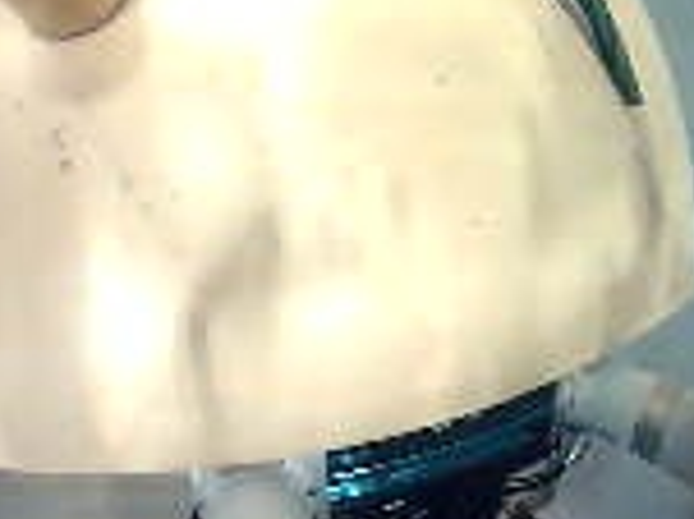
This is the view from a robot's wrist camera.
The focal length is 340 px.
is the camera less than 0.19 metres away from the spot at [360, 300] nope
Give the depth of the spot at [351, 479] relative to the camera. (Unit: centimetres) 34.7
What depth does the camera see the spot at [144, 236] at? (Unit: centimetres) 22.2
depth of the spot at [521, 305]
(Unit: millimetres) 341
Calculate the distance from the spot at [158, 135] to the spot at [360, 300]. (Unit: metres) 0.205
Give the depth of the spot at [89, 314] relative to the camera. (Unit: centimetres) 21.0
